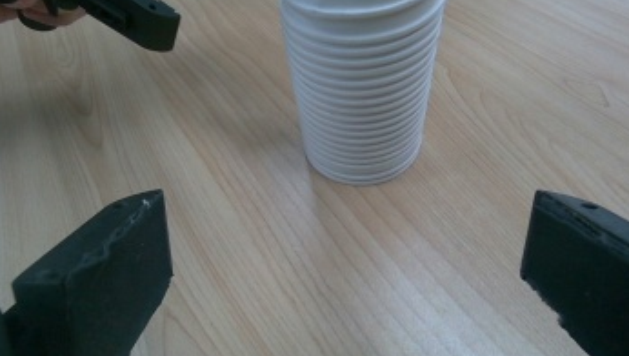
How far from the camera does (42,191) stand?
0.256m

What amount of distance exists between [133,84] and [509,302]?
0.299 meters

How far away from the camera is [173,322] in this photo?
7.67 inches

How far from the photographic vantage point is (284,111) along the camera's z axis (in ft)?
0.901

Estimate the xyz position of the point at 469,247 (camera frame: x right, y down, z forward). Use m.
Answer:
(0.079, 0.036, 0.201)

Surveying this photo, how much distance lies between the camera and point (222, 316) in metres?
0.194

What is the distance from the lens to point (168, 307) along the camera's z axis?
0.199 metres

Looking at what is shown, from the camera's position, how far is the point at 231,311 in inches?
7.68

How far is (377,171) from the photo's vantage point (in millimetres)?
221

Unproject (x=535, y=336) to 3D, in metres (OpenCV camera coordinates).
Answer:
(0.098, 0.070, 0.174)

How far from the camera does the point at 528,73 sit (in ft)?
0.888

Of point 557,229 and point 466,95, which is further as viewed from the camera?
point 466,95

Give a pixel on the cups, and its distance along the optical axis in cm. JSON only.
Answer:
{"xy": [366, 75], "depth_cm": 16.6}

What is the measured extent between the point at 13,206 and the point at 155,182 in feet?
0.312

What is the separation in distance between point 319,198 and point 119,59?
0.760ft

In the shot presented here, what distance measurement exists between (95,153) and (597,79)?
342 mm

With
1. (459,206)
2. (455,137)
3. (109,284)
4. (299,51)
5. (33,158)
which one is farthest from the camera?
(33,158)

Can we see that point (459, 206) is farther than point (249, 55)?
No
